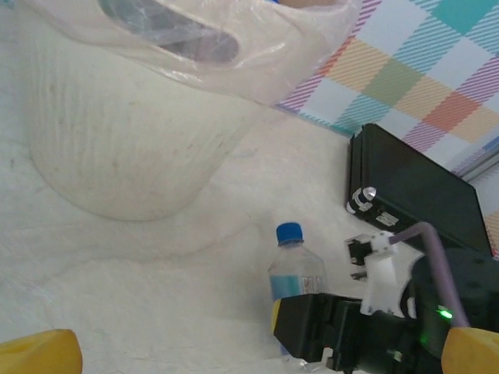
**Question:** If you cut the photo in half but wanted to keep the part of the bin at pixel <125, 146>, which half would you throw away, left or right?
**Answer:** right

**Question:** If a hook dragged the bin at pixel <125, 146> horizontally until it lined up with the picture's centre, would it move left or right?
**Answer:** right

